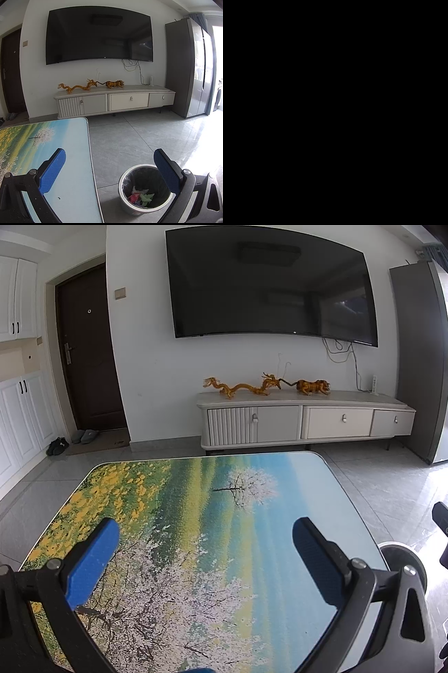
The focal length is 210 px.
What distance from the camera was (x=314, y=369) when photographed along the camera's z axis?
55.41 inches

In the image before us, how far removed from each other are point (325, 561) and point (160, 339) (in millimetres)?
1508

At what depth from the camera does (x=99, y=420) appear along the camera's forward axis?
2.121 meters

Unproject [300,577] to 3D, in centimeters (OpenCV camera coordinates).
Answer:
(10.0, 16.0, 21.9)

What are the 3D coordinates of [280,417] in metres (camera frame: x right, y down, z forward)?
(0.349, -0.192, 1.250)

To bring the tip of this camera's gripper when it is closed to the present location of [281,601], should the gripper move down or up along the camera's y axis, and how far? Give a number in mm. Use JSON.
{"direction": "down", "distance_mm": 135}

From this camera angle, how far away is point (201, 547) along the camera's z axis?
276 mm

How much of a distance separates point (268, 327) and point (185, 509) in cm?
130.8

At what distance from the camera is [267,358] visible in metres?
1.348

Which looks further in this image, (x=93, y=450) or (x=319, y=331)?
(x=93, y=450)

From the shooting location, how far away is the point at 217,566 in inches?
9.70

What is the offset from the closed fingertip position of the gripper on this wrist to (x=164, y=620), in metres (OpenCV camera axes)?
(-0.051, 0.154, 0.046)

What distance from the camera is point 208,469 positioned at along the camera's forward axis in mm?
460

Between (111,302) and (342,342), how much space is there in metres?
1.770

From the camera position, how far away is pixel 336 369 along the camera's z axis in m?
1.415

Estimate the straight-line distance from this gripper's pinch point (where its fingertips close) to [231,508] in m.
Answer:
0.229

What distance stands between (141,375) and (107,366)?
854 millimetres

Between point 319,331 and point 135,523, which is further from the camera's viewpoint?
point 319,331

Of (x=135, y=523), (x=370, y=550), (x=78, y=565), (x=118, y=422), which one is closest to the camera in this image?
(x=78, y=565)

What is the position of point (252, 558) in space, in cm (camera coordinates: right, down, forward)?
(4.1, 14.6, 25.3)

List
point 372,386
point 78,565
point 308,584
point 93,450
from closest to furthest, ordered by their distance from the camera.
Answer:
point 78,565 < point 308,584 < point 372,386 < point 93,450

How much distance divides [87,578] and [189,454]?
4.709 ft

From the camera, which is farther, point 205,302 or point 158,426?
point 158,426

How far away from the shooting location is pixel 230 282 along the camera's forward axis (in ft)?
3.467

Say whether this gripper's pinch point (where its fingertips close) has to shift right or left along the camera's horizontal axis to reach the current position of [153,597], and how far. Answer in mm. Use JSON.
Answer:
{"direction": "left", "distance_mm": 71}

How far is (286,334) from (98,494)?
4.647ft

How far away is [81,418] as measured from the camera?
2098 mm
